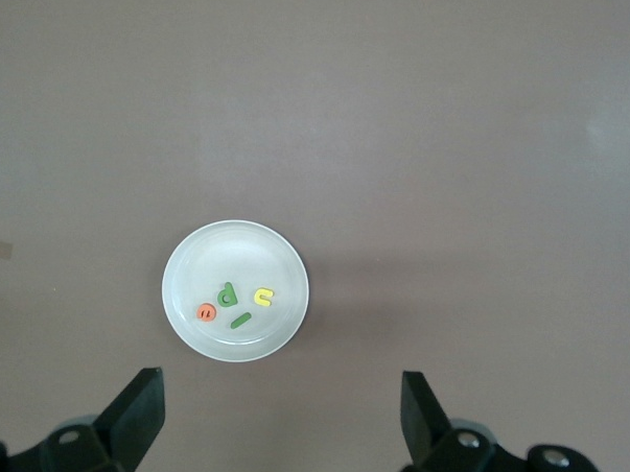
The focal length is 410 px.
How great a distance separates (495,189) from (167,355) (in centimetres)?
52.5

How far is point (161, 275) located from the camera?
56.9 cm

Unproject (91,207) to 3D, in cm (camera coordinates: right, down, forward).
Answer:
(-31.0, -4.0, 55.5)

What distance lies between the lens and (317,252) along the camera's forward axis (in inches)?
22.51

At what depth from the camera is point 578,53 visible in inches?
21.75

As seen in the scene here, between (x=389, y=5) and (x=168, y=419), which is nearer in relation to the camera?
(x=389, y=5)

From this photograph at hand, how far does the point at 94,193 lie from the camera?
553 millimetres

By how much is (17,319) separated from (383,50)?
0.64m

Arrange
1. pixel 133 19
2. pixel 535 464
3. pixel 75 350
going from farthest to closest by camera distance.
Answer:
pixel 75 350
pixel 133 19
pixel 535 464

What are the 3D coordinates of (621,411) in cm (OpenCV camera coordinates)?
(46.1, 26.5, 60.9)

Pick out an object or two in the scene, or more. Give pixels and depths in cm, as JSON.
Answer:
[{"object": "beige plate", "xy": [228, 250], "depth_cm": 56.2}]

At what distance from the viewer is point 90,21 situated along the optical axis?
1.731 ft

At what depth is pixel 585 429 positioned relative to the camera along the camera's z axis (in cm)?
60.9

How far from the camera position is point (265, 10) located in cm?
53.3

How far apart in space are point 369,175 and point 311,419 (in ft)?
1.20

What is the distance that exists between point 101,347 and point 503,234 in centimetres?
59.8

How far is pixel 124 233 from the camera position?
56.0 cm
